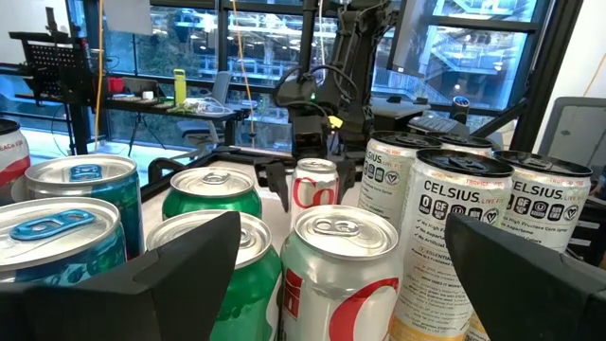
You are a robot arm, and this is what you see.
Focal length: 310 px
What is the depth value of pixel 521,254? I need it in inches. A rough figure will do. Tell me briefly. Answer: About 3 inches from the camera.
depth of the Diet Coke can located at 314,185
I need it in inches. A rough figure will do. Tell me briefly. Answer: 15 inches or so.
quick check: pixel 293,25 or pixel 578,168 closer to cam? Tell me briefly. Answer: It's pixel 578,168.
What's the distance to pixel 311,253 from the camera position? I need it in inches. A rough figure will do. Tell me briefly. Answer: Depth: 6 inches.
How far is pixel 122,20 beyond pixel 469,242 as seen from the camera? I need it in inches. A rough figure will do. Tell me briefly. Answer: My estimate is 108 inches.
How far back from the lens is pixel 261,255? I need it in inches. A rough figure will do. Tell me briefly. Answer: 6 inches.
